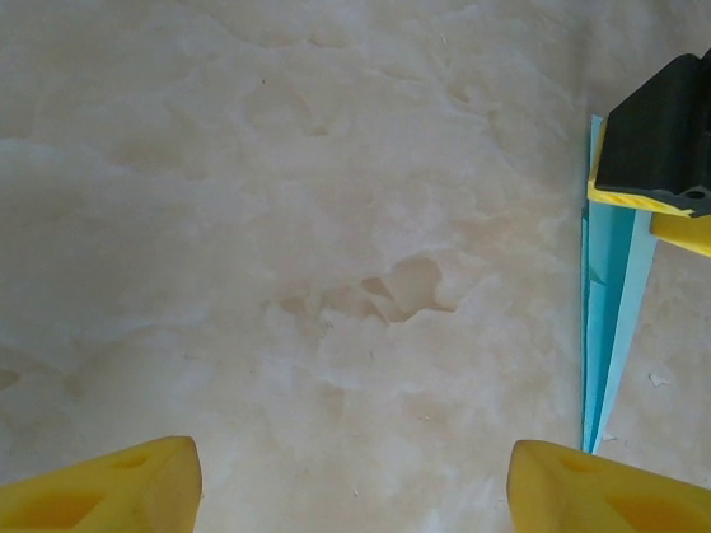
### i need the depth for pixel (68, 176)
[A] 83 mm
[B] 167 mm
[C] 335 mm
[B]

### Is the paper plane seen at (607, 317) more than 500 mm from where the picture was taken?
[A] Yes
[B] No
[B]

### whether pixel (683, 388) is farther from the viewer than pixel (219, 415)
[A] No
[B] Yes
[B]

